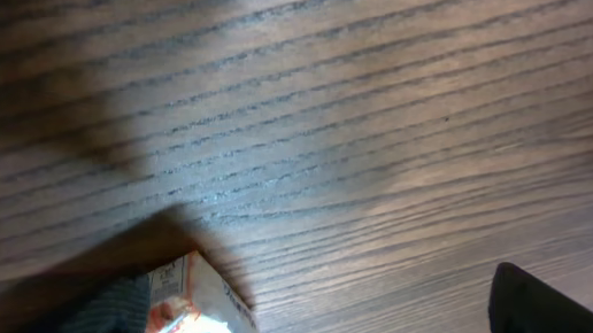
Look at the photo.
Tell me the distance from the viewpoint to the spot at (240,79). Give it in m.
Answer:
Looks like 0.103 m.
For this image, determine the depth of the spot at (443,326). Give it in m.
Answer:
Looks like 0.218 m.
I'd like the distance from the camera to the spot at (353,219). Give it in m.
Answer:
The camera is 0.146 m from the spot at (353,219).
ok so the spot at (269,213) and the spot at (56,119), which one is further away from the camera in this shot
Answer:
The spot at (269,213).
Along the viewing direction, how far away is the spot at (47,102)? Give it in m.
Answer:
The camera is 0.093 m from the spot at (47,102).
